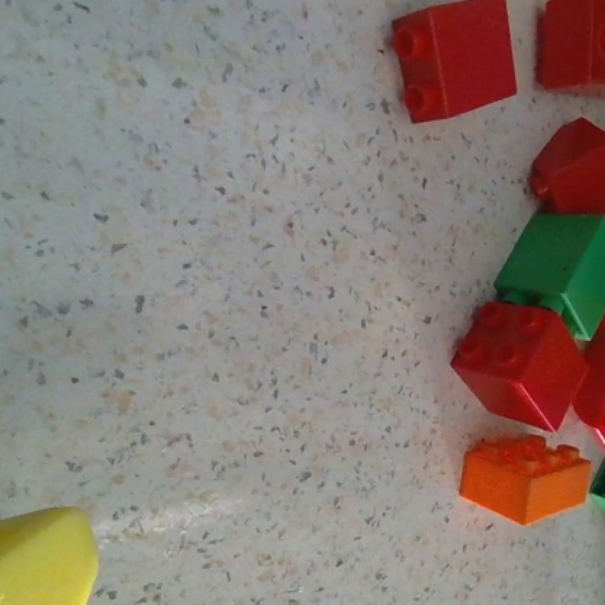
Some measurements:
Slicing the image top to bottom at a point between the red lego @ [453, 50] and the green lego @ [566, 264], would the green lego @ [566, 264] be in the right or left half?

Right.

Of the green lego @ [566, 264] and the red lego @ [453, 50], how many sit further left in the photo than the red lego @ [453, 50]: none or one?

None.

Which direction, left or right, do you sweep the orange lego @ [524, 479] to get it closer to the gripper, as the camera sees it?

Left.

